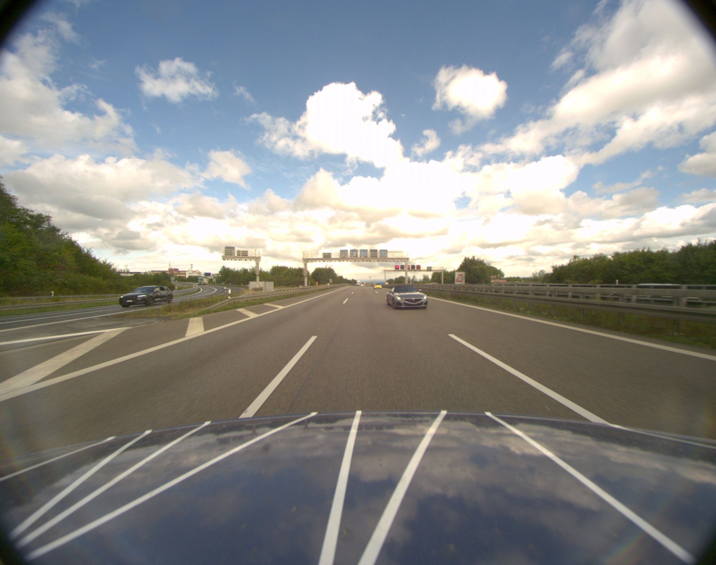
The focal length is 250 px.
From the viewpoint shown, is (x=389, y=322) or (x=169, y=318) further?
(x=169, y=318)

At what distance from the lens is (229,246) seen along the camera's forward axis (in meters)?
42.5

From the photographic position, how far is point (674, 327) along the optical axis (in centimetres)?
273

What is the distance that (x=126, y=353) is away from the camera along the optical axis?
6.66 m

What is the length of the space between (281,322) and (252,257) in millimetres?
35624

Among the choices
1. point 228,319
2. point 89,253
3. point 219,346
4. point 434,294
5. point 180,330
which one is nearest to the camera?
point 219,346

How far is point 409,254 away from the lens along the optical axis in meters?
47.7

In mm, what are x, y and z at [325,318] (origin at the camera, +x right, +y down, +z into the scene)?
(-1595, 1567, 11940)

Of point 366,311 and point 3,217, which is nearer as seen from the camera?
point 366,311

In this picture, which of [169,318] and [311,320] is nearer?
[311,320]

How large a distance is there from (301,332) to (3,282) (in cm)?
5284

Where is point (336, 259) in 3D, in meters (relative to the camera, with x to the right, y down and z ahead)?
(-4.47, -5.01, 48.13)

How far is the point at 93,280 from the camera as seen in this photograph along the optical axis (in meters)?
51.5

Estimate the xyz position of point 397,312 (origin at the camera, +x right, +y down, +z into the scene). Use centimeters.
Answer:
(207, 148, 1361)

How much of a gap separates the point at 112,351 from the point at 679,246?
72.2m

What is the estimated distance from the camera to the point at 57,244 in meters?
52.7

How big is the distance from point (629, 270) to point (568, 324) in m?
63.3

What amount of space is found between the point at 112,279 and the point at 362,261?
63926 millimetres

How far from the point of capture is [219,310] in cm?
1591

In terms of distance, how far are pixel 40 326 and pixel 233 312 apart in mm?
7971

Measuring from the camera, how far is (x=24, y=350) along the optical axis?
727 cm

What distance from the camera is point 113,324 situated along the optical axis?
38.4 ft

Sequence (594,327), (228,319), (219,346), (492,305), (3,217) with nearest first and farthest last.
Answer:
(219,346) < (594,327) < (228,319) < (492,305) < (3,217)
